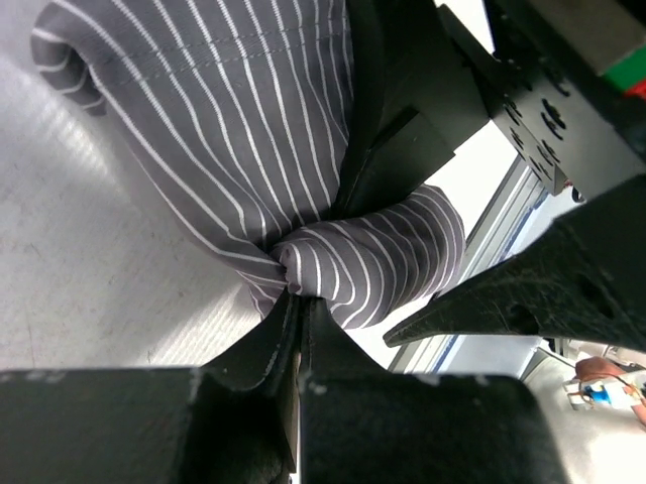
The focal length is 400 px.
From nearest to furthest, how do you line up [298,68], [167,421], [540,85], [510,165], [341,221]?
[167,421]
[540,85]
[298,68]
[341,221]
[510,165]

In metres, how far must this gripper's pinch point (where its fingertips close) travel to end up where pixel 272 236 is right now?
0.025

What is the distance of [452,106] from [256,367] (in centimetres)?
11.1

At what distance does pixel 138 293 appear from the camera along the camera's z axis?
4.95 inches

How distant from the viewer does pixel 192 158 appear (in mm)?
114

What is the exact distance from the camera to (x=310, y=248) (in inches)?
5.30

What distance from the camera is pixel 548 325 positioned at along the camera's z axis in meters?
0.093

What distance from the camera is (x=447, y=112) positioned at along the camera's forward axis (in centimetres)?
13.9

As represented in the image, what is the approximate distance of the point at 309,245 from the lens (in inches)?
5.32

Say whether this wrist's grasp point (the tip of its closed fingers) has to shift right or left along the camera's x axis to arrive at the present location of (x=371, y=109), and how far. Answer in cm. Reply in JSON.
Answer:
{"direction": "right", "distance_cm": 2.1}

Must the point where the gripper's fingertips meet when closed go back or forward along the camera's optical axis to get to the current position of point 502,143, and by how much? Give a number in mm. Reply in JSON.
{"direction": "forward", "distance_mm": 128}

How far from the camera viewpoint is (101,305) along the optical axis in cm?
11.8

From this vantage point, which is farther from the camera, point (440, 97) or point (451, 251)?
point (451, 251)

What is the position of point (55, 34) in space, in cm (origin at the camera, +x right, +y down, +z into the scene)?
(-5.6, -4.5, 8.2)

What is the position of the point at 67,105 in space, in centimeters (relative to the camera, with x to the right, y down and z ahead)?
(-6.0, -3.4, 9.3)

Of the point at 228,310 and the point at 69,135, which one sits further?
the point at 228,310

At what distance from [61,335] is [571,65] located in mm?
137

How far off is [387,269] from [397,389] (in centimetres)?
12.3

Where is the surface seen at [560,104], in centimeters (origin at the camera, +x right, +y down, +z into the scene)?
(4.7, -2.8, 7.7)

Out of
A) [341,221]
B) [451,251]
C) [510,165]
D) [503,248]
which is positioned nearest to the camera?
[341,221]

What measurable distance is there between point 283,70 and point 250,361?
8.9 centimetres

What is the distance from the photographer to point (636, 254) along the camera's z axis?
0.187 ft

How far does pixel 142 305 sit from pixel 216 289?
0.027m

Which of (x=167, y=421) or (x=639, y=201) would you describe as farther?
(x=639, y=201)

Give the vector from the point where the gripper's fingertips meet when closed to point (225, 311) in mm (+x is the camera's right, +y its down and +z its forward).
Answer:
(-32, 8, 5)

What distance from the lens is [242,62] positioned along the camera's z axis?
0.375 feet

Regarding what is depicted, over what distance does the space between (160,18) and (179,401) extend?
0.318ft
